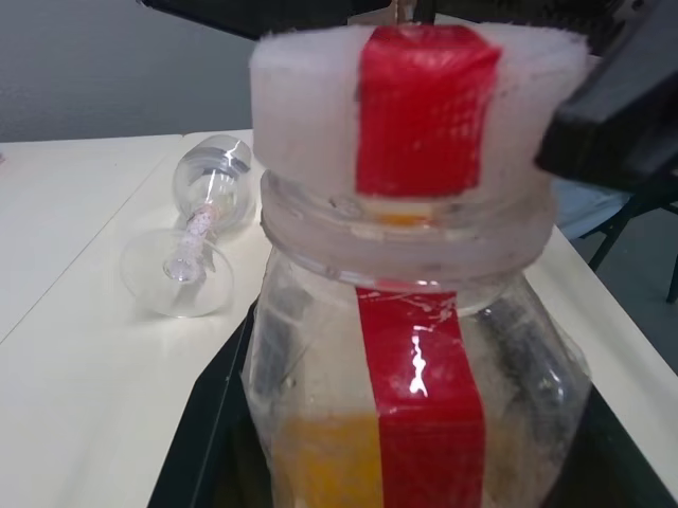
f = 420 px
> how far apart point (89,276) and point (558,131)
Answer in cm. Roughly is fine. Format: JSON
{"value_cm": 35}
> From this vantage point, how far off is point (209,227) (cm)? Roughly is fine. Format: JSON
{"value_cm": 34}
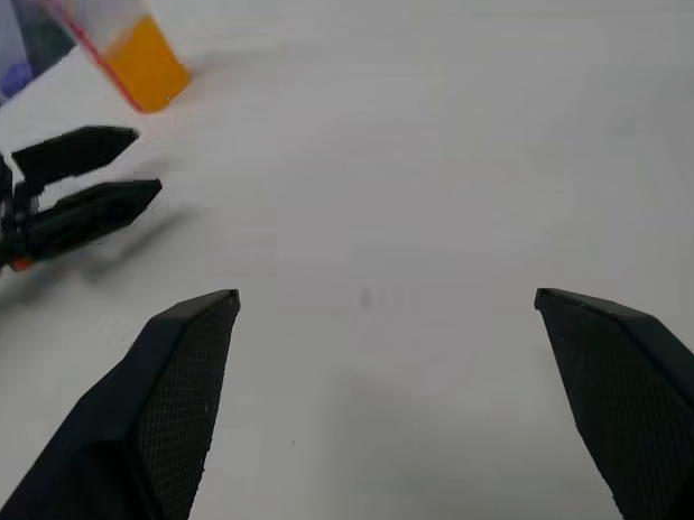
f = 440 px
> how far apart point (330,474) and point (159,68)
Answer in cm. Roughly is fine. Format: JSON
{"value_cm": 39}
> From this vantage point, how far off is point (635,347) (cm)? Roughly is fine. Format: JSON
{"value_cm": 7}
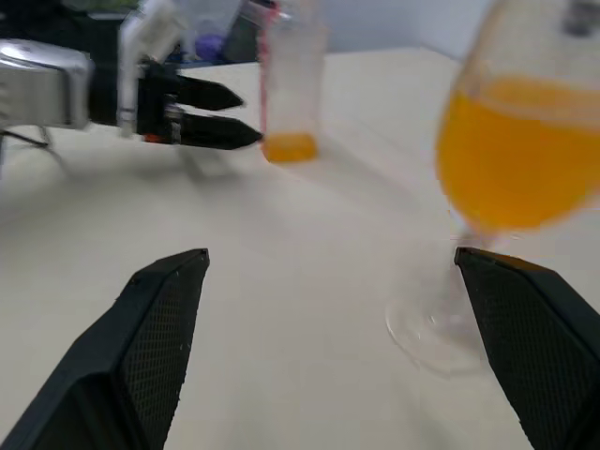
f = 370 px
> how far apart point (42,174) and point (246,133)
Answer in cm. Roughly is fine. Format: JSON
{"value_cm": 19}
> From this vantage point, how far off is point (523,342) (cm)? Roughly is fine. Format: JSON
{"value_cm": 7}
